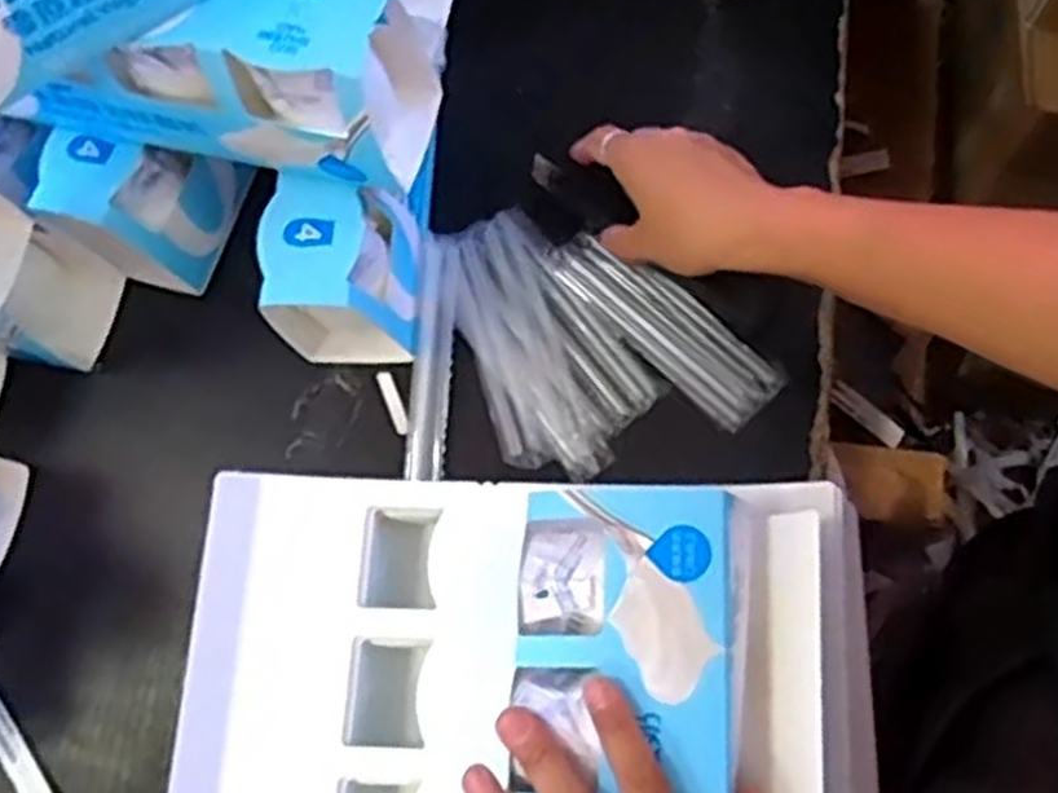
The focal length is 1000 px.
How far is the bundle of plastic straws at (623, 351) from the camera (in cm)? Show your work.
Opposite edges: (478, 373), (781, 373)
Real size ≈ 17.9 cm
Apparent size = 781 − 478 = 303 px
Depth = focal length × real size ÷ apparent size = 1000 × 17.9 ÷ 303 = 59.1 cm
